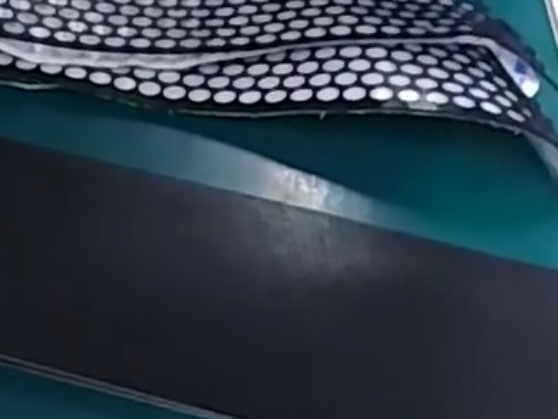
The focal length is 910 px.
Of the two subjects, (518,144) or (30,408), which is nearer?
(30,408)

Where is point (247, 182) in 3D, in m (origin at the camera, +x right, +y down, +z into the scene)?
(-0.013, -0.011, 0.377)

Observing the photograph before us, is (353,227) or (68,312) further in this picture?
(68,312)

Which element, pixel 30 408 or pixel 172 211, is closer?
pixel 30 408

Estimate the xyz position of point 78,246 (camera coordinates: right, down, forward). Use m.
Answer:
(-0.090, 0.016, 0.404)

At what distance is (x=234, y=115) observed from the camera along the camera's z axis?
0.402 m

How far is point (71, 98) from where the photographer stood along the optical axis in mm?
407

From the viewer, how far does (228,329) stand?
430mm

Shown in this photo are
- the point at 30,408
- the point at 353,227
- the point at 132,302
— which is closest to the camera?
the point at 30,408

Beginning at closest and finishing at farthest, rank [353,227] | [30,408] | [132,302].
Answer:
[30,408], [353,227], [132,302]

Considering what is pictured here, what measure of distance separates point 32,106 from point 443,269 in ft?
0.640

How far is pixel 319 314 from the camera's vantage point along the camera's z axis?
1.378ft

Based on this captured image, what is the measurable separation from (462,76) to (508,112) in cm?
3.1

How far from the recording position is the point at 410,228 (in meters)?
0.372

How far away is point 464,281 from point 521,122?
7.2cm

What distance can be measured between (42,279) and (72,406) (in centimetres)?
13.0

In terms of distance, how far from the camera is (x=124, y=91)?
40.7 cm

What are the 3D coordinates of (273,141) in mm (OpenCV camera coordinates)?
(-3, -30, 400)

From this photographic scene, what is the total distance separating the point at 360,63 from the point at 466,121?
0.181ft

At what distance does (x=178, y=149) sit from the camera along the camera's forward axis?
39.6 cm

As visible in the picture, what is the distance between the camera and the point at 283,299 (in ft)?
1.361

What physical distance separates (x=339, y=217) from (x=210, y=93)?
90 mm

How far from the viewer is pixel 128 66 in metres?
0.411
